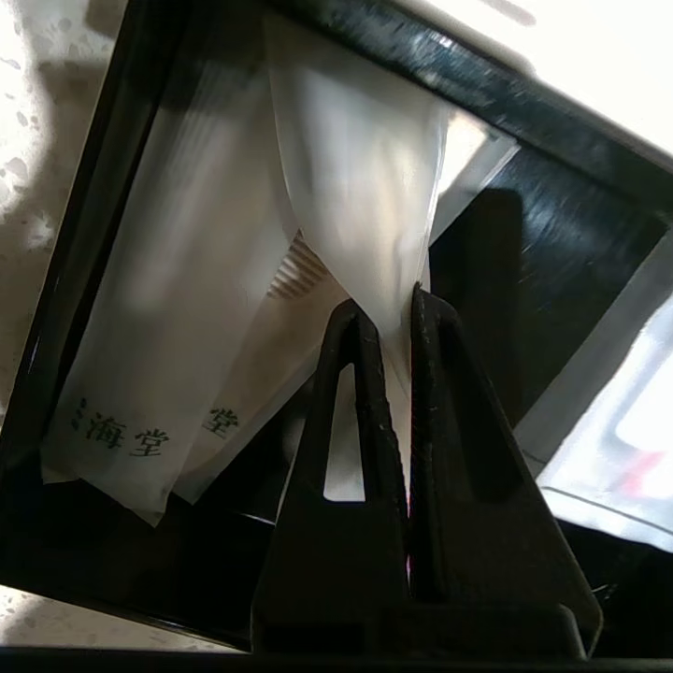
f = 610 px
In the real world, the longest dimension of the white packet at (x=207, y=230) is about 11 cm.
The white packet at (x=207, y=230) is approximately 4 cm in width.
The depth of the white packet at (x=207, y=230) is 14 cm.
